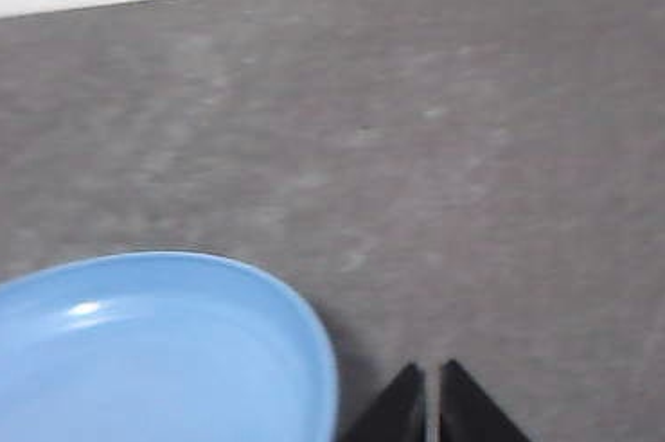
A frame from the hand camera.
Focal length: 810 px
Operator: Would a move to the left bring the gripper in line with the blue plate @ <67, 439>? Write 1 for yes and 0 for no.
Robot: 1
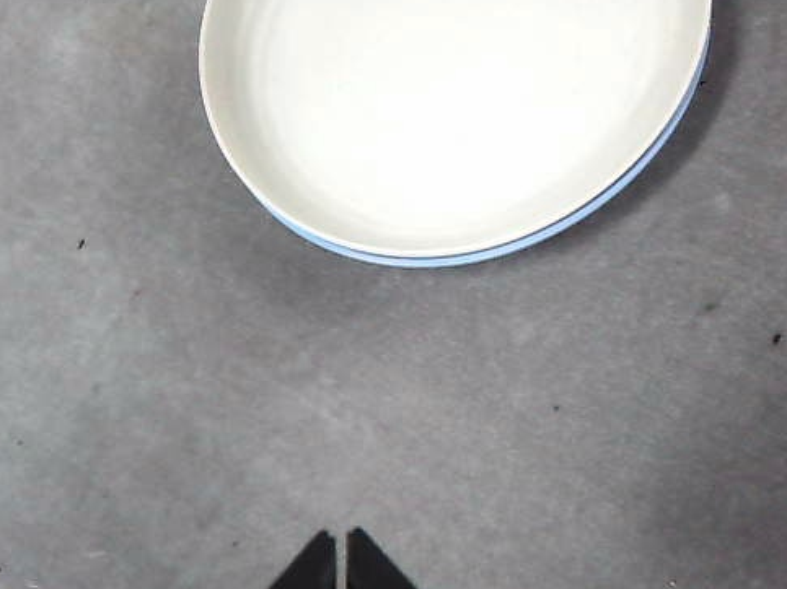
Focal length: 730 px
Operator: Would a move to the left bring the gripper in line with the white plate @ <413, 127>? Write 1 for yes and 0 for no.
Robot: 0
